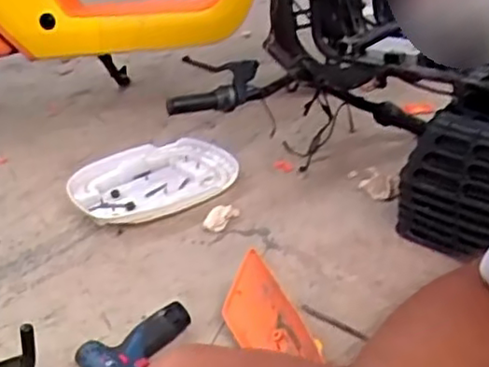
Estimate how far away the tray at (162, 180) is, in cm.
142.6
